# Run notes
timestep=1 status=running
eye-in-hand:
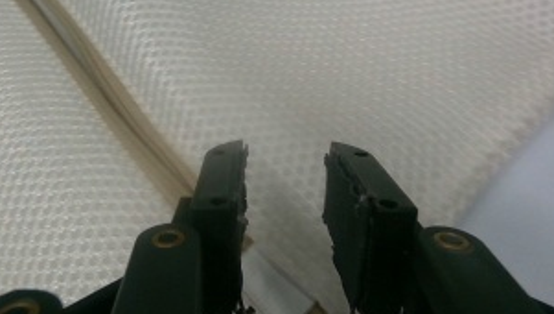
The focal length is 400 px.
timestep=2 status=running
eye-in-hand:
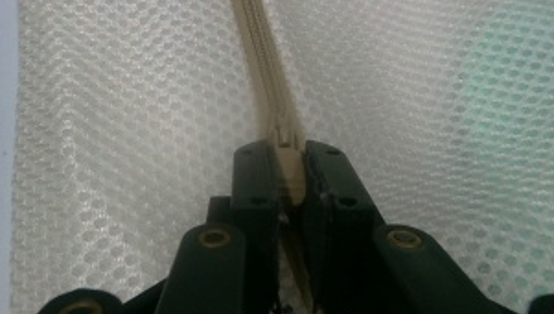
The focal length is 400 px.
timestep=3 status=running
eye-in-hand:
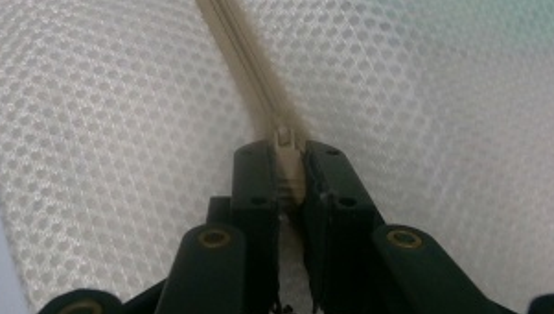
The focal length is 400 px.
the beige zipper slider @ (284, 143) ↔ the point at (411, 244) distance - 1.6 inches.
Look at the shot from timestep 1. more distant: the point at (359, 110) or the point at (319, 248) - The point at (359, 110).
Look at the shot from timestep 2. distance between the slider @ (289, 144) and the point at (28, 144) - 3.0 inches.
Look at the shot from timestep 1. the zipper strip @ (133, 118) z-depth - 5.7 inches.
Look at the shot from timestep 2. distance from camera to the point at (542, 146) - 4.9 inches.
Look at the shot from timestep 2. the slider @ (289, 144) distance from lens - 3.9 inches.
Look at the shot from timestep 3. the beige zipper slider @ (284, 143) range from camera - 4.0 inches.
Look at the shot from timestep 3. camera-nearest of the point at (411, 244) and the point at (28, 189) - The point at (411, 244).
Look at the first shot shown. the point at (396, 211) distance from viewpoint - 3.1 inches.
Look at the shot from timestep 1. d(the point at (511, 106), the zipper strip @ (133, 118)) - 5.3 inches.
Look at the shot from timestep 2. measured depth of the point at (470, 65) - 5.4 inches.
